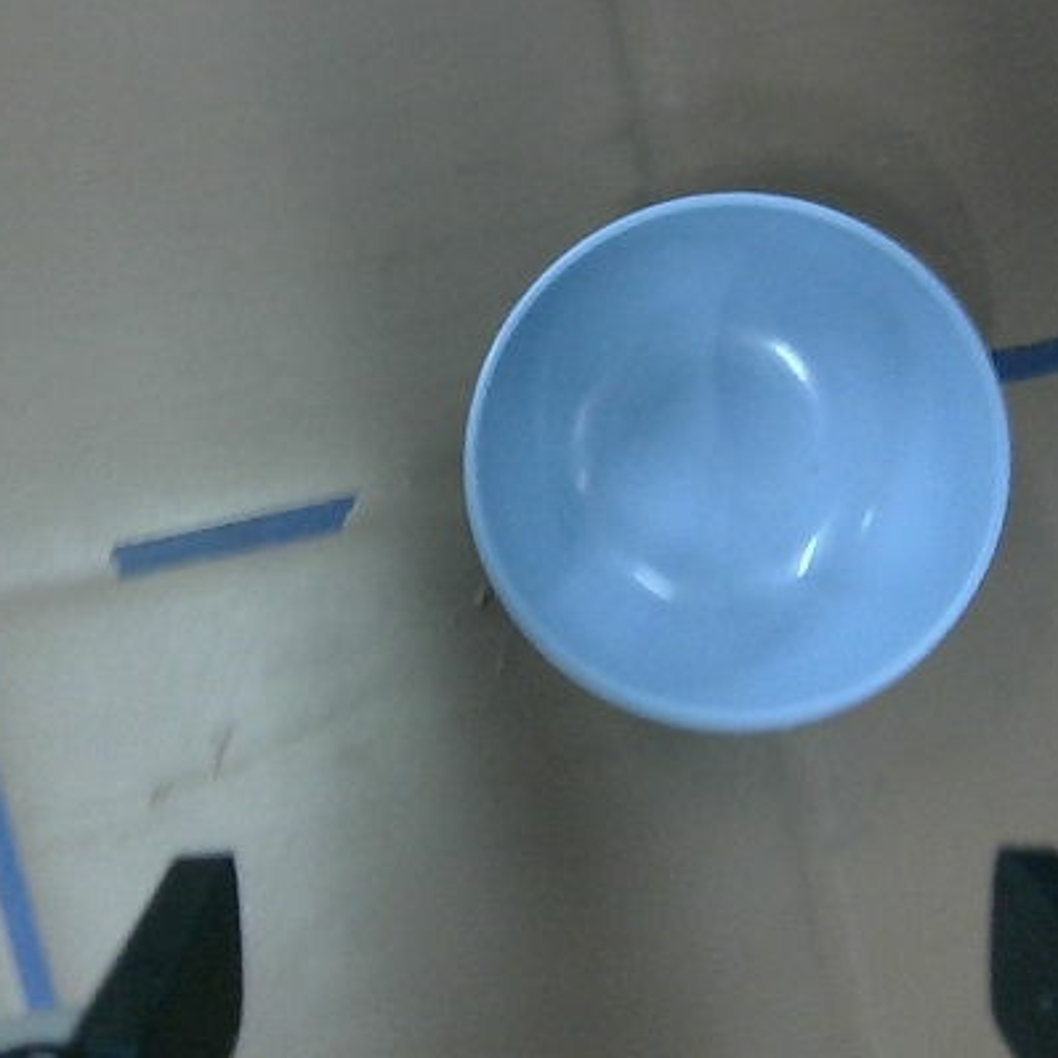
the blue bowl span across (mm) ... 133
